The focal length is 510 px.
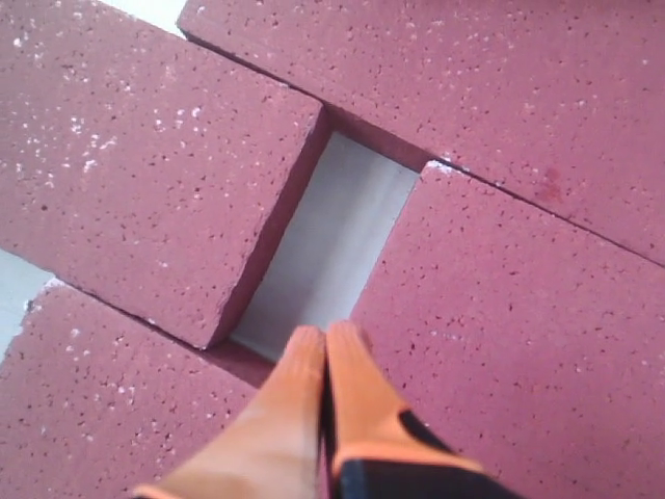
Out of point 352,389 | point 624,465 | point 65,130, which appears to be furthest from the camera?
point 65,130

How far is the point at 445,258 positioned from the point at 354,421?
143 mm

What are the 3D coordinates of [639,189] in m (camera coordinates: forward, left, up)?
(0.209, -0.124, 0.016)

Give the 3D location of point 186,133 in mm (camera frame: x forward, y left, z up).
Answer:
(229, 64, 42)

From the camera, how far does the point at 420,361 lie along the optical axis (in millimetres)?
210

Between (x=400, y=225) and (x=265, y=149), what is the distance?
0.222 ft

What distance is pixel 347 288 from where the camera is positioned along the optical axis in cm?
26.4

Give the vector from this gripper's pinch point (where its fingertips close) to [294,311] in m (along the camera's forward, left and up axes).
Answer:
(0.145, 0.019, -0.011)

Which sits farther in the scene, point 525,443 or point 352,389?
point 525,443

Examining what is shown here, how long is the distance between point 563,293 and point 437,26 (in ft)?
0.405

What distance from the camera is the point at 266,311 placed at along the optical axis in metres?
0.266

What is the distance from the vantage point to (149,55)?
0.763ft

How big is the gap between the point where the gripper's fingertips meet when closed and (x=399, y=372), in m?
0.099

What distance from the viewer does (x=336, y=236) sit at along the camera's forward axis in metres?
0.266

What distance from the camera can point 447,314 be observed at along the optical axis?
211 millimetres

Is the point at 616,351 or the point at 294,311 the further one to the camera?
the point at 294,311

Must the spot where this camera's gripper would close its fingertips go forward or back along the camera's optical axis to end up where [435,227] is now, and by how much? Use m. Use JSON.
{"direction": "forward", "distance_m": 0.094}

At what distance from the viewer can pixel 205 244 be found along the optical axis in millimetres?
224

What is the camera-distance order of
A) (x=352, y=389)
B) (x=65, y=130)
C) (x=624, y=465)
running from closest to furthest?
1. (x=352, y=389)
2. (x=624, y=465)
3. (x=65, y=130)

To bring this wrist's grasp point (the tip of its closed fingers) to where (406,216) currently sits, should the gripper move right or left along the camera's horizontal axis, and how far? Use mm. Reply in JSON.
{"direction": "right", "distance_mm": 32}

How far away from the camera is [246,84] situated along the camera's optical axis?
0.228 metres

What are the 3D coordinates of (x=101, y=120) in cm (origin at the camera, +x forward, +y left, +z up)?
(23.2, 10.3, 4.9)

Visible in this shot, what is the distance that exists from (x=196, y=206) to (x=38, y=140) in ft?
0.260

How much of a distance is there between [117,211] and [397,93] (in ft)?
0.438

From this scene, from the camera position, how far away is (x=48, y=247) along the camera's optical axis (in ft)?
0.752

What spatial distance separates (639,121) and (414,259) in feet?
0.353
